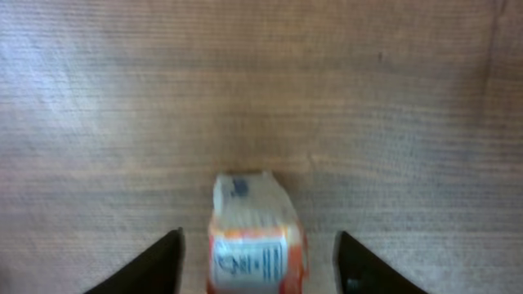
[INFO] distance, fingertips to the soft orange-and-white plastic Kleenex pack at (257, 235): 28 millimeters.
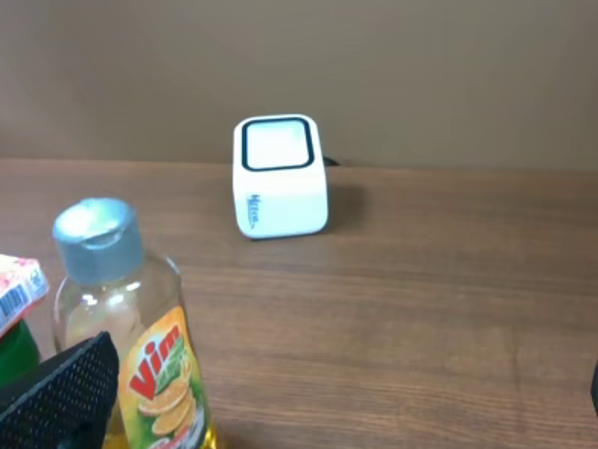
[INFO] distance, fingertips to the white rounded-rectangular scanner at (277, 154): 421 millimeters.
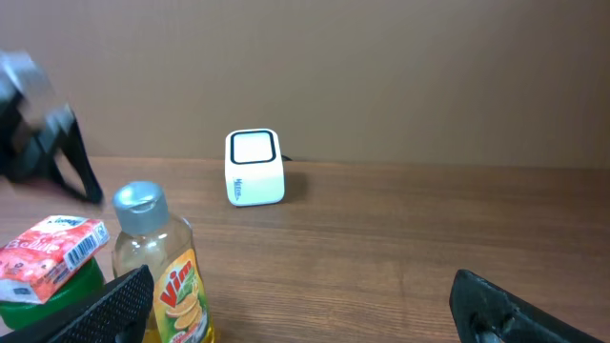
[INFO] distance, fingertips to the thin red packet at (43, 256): 234 millimeters.
